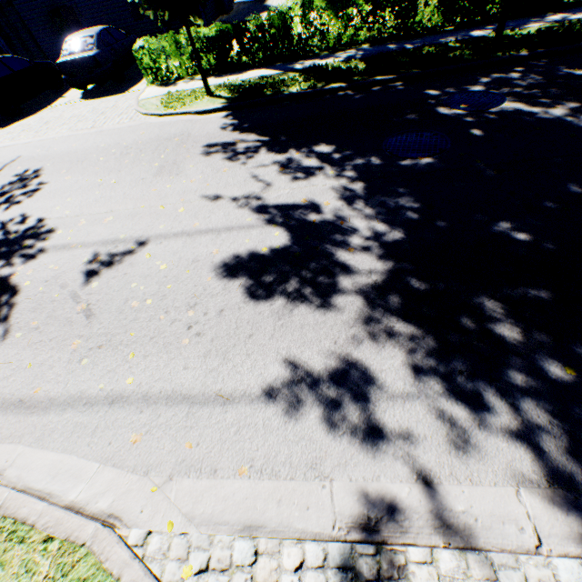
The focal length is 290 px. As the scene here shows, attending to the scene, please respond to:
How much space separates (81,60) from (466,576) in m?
16.3

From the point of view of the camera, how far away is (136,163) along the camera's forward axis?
6.83 meters

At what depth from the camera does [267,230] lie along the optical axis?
448cm

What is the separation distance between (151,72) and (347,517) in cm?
1390

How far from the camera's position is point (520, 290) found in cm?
314

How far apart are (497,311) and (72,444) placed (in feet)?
14.8

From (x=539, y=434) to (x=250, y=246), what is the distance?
371cm

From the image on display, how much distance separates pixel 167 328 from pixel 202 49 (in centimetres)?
1107

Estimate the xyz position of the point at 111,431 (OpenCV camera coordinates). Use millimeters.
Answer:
(-1782, 1394, 2887)

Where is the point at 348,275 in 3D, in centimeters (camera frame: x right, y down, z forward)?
(73, -19, 366)

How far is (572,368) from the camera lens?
257cm

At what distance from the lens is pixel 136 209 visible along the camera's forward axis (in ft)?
18.1

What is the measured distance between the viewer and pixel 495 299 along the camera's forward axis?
3.12m

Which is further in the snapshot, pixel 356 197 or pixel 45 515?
pixel 356 197

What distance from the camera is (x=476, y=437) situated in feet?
7.73

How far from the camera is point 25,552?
2299mm

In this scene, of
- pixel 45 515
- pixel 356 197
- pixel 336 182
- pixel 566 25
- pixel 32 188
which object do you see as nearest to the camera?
pixel 45 515

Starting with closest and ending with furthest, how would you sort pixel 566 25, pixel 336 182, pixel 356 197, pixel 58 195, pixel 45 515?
pixel 45 515 → pixel 356 197 → pixel 336 182 → pixel 58 195 → pixel 566 25

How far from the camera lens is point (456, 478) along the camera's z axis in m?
2.21

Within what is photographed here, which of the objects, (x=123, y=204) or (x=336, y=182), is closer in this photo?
(x=336, y=182)

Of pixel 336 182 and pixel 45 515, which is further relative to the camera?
pixel 336 182

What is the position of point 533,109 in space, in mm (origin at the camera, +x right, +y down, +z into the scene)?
(4597, -3441, 5520)

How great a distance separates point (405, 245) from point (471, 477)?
8.54 feet
